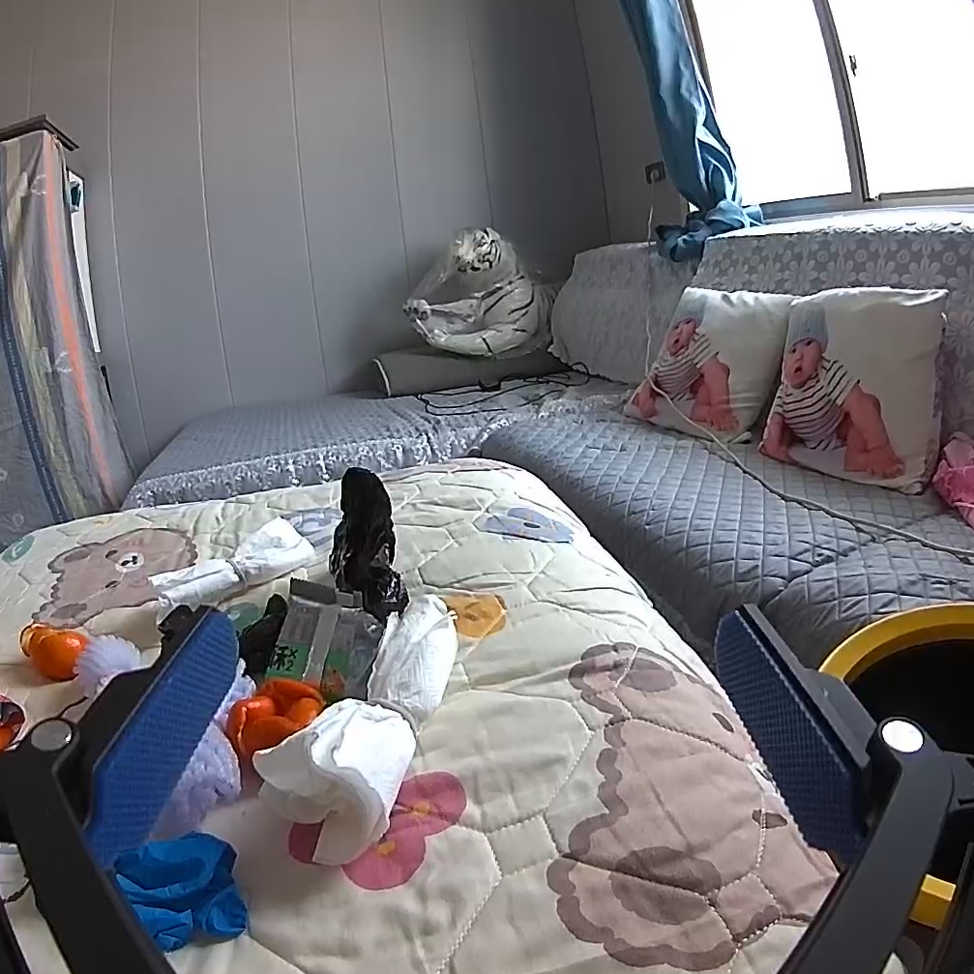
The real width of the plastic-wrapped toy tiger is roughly 0.52m.
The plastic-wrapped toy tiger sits 2.26m from the camera.
